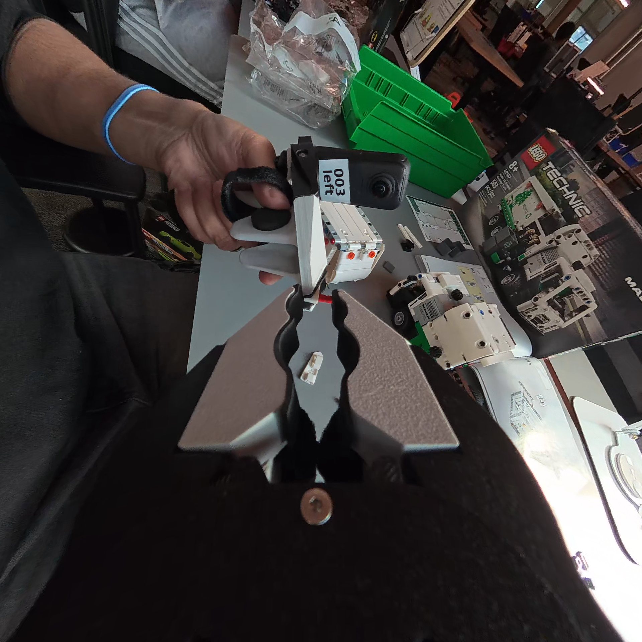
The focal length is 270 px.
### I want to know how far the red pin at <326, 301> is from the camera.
0.153 metres or so.

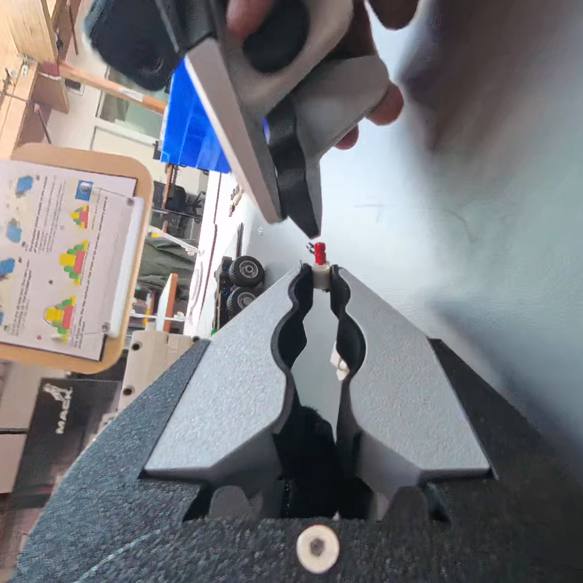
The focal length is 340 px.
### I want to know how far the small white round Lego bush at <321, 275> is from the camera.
0.134 metres or so.

